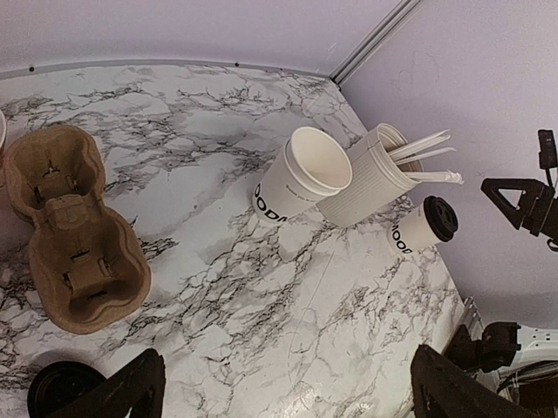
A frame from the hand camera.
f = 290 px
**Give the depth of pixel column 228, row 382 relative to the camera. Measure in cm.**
28.2 centimetres.

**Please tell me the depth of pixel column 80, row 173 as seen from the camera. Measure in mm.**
260 millimetres.

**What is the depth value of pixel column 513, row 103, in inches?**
19.1 inches.

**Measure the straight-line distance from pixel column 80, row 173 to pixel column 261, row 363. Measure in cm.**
29.2 centimetres.

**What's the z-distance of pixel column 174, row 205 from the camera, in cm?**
34.7 centimetres.

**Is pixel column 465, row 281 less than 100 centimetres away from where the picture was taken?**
Yep.

